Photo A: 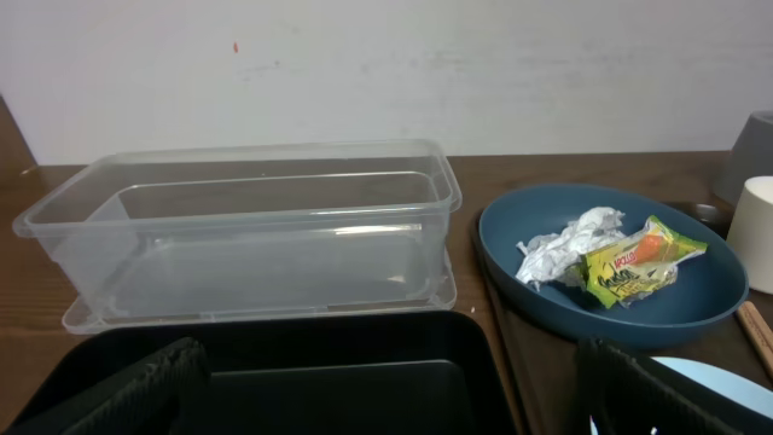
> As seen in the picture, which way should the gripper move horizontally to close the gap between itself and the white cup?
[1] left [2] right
2
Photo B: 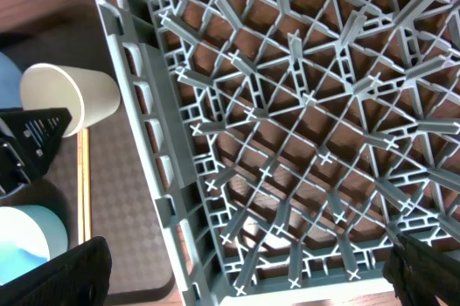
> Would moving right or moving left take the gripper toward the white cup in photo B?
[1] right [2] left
2
